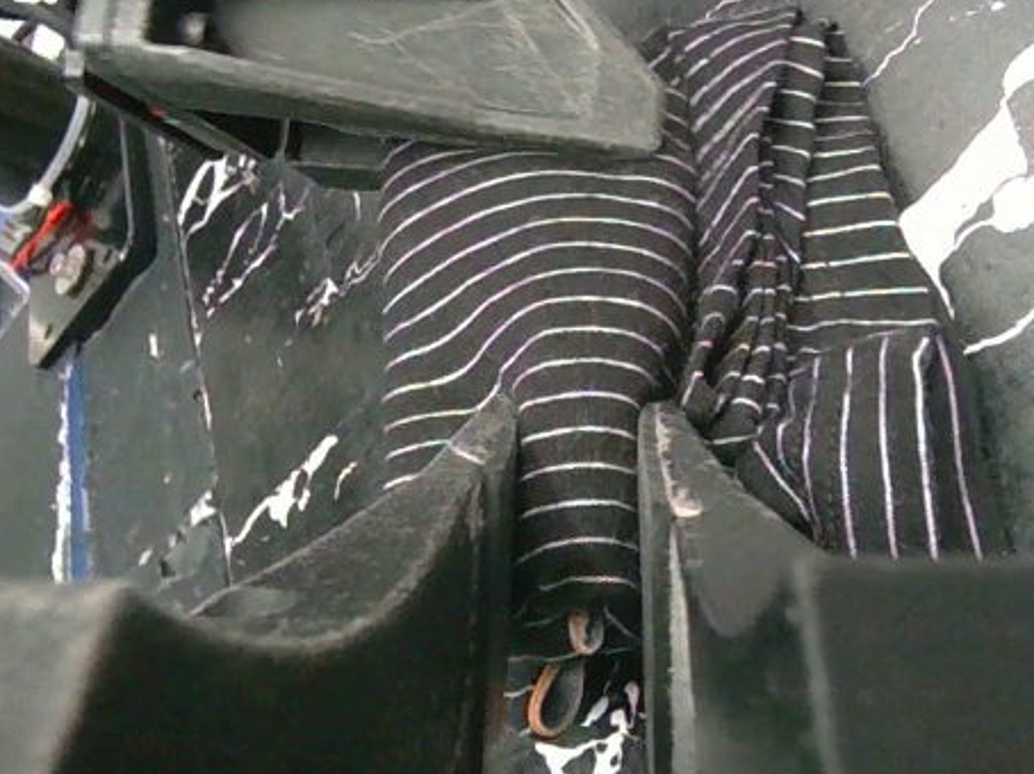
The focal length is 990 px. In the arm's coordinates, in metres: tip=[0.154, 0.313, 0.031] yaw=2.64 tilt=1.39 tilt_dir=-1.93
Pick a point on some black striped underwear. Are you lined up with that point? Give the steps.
Black striped underwear: at (693, 276)
Spot straight below the gripper: (580, 420)
Offset right in the picture ≈ 0.014 m
Offset up in the picture ≈ 0.025 m
Picture right, in the arm's axes = (cos(yaw), sin(yaw)) = (cos(2.64), sin(2.64)) = (-0.877, 0.481)
Picture up, in the arm's axes = (-sin(yaw), cos(yaw)) = (-0.481, -0.877)
Move = offset right × picture right + offset up × picture up = 0.014 × (-0.877, 0.481) + 0.025 × (-0.481, -0.877) = (-0.024, -0.015) m
New position = tip + move = (0.154, 0.313) + (-0.024, -0.015) = (0.130, 0.298) m
Length of the move = √((-0.024)² + (-0.015)²) = 0.028 m
Lined up (within 0.02 m)? 0.028 ≥ 0.02, so no
